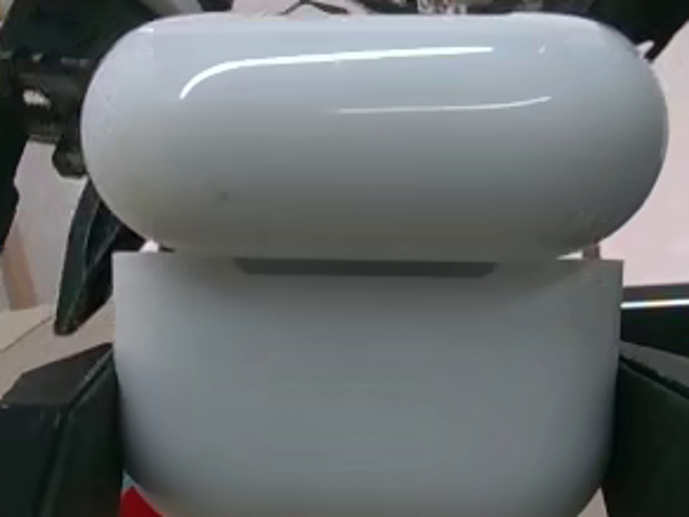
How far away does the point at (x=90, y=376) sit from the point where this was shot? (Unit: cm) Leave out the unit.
8.5
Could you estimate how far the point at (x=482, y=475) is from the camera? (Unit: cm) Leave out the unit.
8.6
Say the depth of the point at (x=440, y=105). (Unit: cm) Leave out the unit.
7.4
